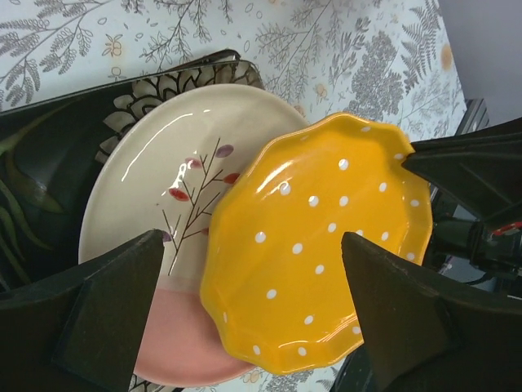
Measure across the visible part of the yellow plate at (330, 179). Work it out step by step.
True size ≈ 18.8 cm
Edge pixels: (231, 354), (397, 128)
Apparent size = sqrt((397 - 231)^2 + (354 - 128)^2) = 280 px
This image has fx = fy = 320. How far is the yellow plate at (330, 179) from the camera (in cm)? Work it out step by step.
Distance from the camera = focal length * true size / apparent size = 320 * 18.8 / 280 = 21.5 cm
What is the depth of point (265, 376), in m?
0.327
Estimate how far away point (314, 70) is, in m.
0.322
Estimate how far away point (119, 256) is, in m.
0.107
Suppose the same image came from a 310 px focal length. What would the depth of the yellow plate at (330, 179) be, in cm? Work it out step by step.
Distance from the camera = focal length * true size / apparent size = 310 * 18.8 / 280 = 20.8 cm
